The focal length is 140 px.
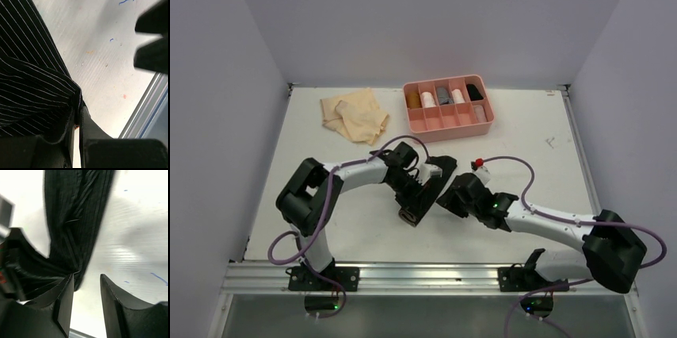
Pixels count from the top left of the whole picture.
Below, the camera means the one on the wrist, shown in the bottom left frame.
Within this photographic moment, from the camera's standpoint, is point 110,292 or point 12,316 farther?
point 110,292

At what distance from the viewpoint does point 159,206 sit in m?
0.145

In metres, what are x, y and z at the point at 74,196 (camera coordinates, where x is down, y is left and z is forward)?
(-0.081, 0.013, 0.195)

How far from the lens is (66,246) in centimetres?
23.0

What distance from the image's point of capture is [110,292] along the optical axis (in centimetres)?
9.4

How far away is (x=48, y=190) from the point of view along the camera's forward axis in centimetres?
22.0

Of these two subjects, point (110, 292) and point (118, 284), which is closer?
point (110, 292)

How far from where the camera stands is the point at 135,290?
0.190 meters

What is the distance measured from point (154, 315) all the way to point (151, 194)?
148mm

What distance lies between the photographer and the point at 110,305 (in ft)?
0.300

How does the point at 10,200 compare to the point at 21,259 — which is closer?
the point at 21,259

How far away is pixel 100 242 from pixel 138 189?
84 millimetres

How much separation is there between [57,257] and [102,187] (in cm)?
14.0

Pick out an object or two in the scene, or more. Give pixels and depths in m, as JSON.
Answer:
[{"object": "cloth", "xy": [74, 212], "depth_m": 0.205}]

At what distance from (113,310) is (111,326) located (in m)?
0.016

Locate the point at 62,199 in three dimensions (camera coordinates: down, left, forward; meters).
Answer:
(-0.082, 0.032, 0.208)

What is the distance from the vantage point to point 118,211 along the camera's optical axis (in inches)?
6.88

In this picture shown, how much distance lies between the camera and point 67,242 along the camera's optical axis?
0.227m
